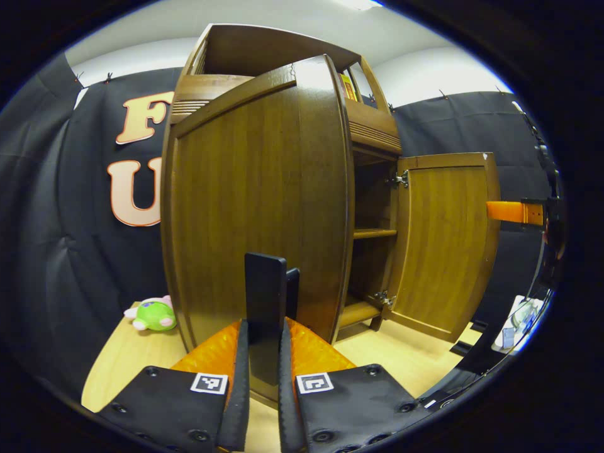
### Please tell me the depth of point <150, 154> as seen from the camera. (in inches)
23.0 in

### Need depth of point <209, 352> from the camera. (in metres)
0.077 m

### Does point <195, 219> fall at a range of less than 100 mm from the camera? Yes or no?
no

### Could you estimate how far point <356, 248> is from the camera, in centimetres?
68.2 cm

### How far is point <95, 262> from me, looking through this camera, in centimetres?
50.1 cm

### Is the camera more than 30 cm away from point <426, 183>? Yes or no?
yes

